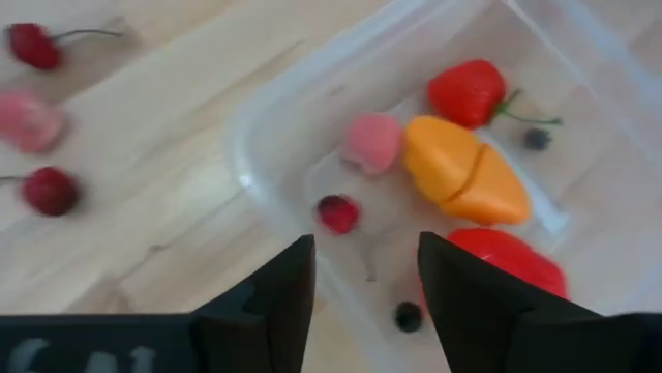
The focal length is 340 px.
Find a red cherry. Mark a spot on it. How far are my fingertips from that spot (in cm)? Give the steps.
Where the fingertips would meet: at (365, 248), depth ≈ 11.0 cm
Red cherry: at (338, 210), depth ≈ 17.3 cm
Ahead = object depth − fingertip depth = 17.3 − 11.0 = 6.3 cm
Right of the fingertips ≈ -0.8 cm
Down from the fingertips ≈ -0.8 cm
Straight-line distance = √(ahead² + right² + down²) = √(6.3² + (-0.8)² + (-0.8)²) = 6.4 cm
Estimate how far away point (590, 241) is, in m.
0.21
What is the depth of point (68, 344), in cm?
3.6
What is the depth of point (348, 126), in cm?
19.9
